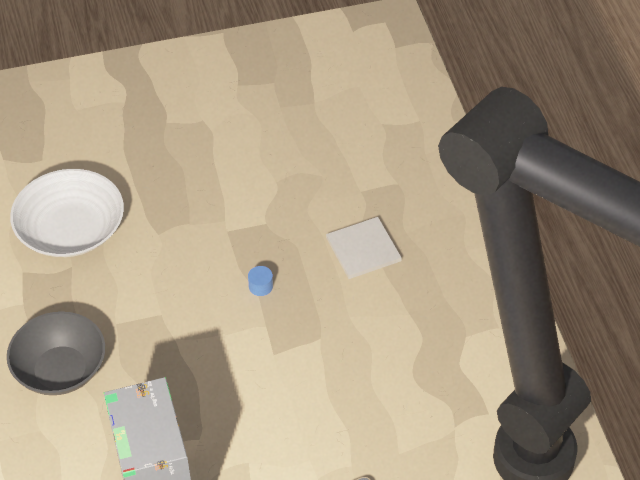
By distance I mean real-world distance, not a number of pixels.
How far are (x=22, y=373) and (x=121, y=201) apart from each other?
263mm

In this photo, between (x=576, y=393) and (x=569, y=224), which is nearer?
(x=576, y=393)

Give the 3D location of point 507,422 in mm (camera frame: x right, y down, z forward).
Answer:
(197, 192, 1587)

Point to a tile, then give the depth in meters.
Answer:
[363, 247], 1.857 meters

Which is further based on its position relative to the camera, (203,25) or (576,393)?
(203,25)

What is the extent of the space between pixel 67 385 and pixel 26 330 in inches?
3.21

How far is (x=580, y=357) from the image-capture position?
2.562 m

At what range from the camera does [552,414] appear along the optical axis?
155.1 cm

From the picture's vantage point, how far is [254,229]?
188.5 cm

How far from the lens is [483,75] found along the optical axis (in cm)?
298.0

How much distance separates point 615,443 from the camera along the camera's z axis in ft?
8.059

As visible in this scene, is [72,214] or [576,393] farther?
[72,214]

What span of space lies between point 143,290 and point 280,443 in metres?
0.274

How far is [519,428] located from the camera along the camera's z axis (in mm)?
1577

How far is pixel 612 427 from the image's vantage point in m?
2.475

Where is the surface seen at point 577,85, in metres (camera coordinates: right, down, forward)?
(0.505, -0.303, 2.961)

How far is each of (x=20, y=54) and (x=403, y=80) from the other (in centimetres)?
122.7

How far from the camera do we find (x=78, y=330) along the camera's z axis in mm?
1767

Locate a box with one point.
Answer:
(147,432)
